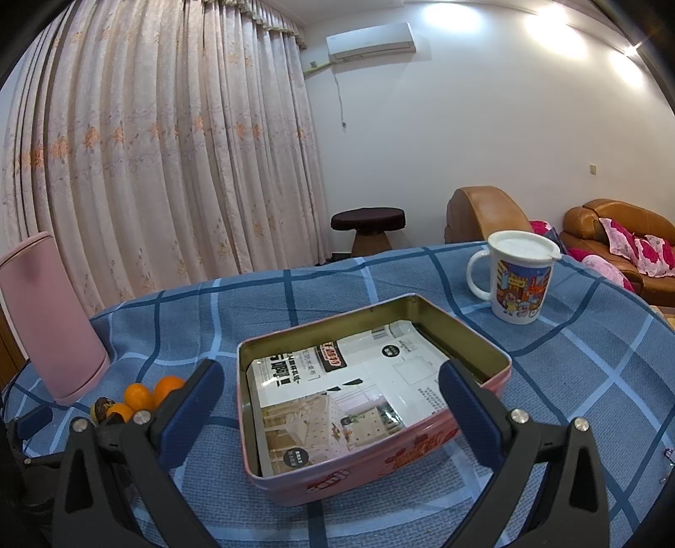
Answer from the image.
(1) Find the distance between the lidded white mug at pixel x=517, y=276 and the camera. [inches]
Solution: About 9.2 inches
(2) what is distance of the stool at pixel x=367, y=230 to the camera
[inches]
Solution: About 79.3 inches
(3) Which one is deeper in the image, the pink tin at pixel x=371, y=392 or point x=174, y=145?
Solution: Point x=174, y=145
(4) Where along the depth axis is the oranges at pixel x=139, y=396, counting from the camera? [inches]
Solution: About 7.7 inches
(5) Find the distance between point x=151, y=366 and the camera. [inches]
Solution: About 10.5 inches
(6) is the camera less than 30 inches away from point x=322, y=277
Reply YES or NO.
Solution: YES
